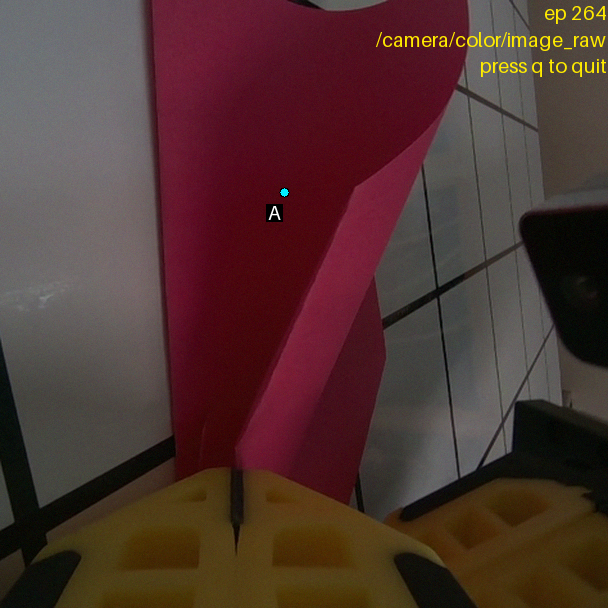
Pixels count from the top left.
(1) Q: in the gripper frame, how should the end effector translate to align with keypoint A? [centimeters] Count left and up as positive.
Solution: [-1.0, 4.7]
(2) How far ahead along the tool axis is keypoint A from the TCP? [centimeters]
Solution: 3.8
